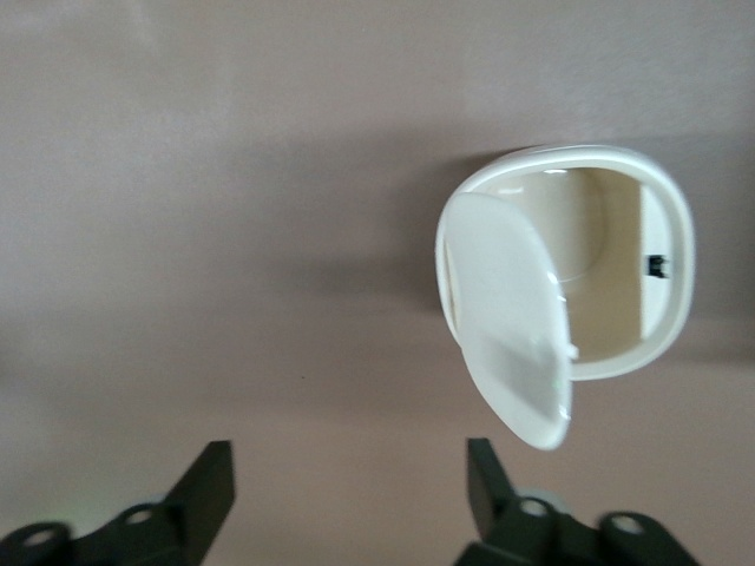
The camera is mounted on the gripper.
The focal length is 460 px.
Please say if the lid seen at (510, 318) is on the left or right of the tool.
right
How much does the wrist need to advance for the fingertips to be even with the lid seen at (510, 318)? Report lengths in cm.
6.5
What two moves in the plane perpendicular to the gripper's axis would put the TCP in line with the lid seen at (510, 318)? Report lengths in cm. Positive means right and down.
[7.0, -2.9]
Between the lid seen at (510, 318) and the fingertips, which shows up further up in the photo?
the lid seen at (510, 318)
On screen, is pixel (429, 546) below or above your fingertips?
below
